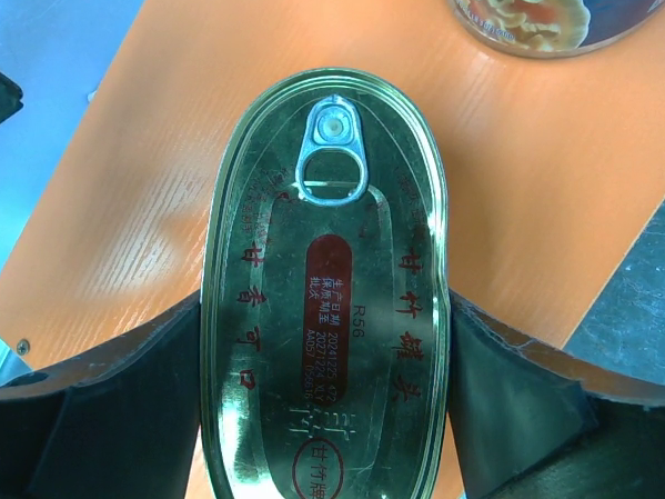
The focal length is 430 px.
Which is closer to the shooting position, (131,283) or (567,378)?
(567,378)

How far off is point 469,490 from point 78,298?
190 mm

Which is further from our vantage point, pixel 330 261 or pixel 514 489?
pixel 330 261

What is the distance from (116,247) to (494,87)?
17.9 centimetres

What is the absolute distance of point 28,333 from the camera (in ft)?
0.708

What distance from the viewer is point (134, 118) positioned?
0.206 metres

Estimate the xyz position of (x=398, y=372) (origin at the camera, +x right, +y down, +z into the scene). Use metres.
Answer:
(0.018, 0.033, 0.117)

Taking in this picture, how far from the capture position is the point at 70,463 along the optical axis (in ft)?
0.209

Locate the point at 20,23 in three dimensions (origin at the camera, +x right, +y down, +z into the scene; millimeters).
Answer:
(-375, -270, 515)

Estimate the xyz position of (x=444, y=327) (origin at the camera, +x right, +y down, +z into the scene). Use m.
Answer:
(0.031, 0.021, 0.118)

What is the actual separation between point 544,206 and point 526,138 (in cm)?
2.6

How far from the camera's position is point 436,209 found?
12.2 centimetres

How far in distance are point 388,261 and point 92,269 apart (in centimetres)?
15.7

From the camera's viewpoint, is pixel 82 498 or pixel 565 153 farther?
pixel 565 153

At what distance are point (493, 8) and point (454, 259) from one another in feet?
0.280

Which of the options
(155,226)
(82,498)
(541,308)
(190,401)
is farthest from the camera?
(155,226)

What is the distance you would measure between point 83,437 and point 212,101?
6.35 inches

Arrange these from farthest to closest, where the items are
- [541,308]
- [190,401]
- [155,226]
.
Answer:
[155,226] > [541,308] > [190,401]

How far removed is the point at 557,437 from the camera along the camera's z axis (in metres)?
0.069

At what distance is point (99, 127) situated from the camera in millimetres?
212

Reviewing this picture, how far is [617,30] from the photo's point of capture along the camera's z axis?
0.143 meters

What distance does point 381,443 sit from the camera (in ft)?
0.376

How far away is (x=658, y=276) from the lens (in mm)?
439
